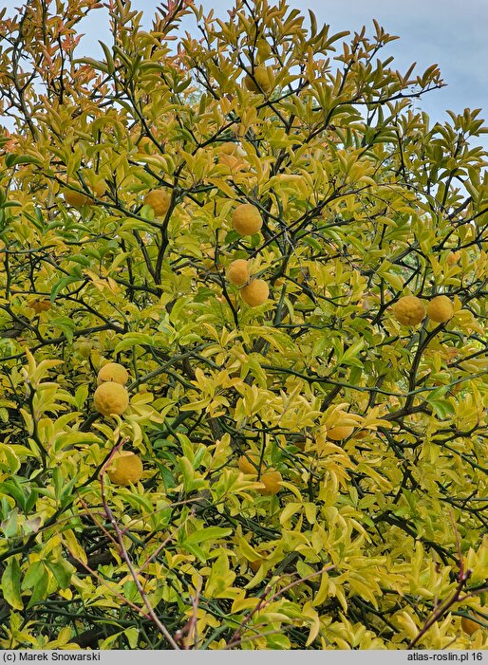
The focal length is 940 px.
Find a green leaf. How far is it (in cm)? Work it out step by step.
Location: (208, 535)
Edge pixels: (185, 541), (232, 530)
Size in the image = √((232 - 185)² + (541 - 530)²) = 48 px
Actual size ≈ 6.0 cm
Distance from the camera = focal length × actual size / size in the image = 940 × 6.0 / 48 = 117.5 cm
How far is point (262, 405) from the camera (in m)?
1.380
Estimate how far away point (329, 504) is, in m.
1.356
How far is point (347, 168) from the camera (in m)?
1.467
